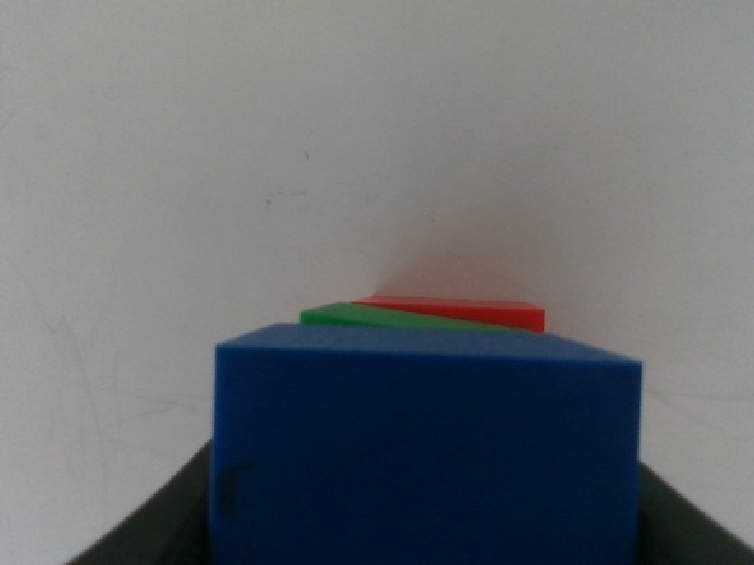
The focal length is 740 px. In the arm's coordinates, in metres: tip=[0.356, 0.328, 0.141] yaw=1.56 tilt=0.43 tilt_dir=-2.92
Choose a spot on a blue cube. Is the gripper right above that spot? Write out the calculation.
Blue cube: pixel (427, 452)
Where the gripper would land: (402, 499)
Gap right in the picture ≈ 0.004 m
Gap up in the picture ≈ 0.011 m
Picture right, in the arm's axes = (cos(yaw), sin(yaw)) = (cos(1.56), sin(1.56)) = (0.011, 1.000)
Picture up, in the arm's axes = (-sin(yaw), cos(yaw)) = (-1.000, 0.011)
Move = gap right × picture right + gap up × picture up = 0.004 × (0.011, 1.000) + 0.011 × (-1.000, 0.011) = (-0.011, 0.004) m
Goal = tip + move = (0.356, 0.328) + (-0.011, 0.004) = (0.345, 0.332) m
Length of the move = √((-0.011)² + 0.004²) = 0.012 m
Lined up (within 0.02 m)? 0.012 < 0.02, so yes
